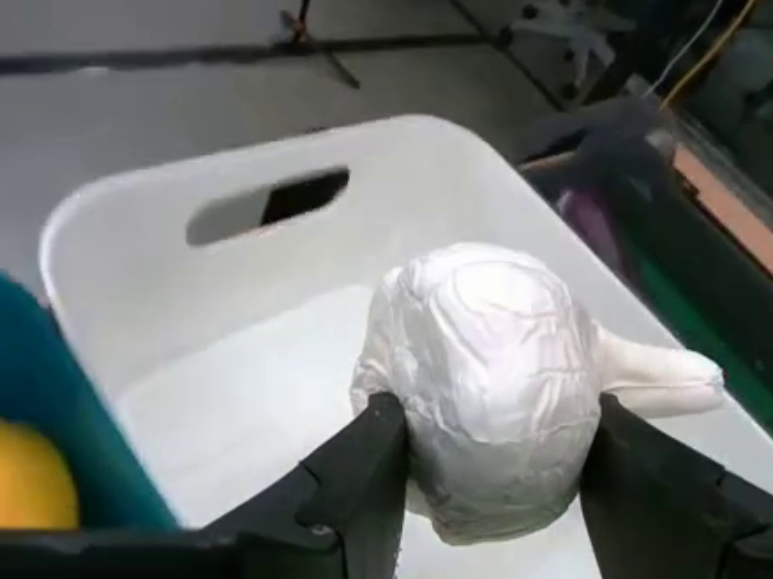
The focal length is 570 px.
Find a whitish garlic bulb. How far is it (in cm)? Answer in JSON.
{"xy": [484, 410], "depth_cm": 8.6}
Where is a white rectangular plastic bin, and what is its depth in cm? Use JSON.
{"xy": [189, 302], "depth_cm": 16.7}
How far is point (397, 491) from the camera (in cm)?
9.2
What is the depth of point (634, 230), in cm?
34.3
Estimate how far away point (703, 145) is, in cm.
267.8
